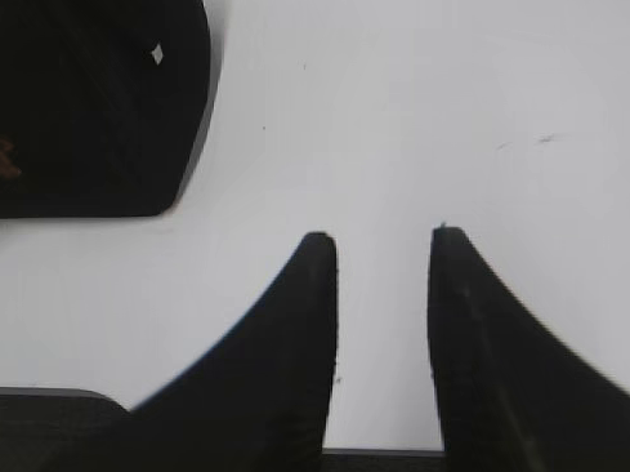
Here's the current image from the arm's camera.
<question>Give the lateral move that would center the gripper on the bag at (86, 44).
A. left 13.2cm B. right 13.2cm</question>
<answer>A. left 13.2cm</answer>
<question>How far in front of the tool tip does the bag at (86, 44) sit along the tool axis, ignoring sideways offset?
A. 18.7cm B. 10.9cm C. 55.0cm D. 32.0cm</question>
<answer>A. 18.7cm</answer>
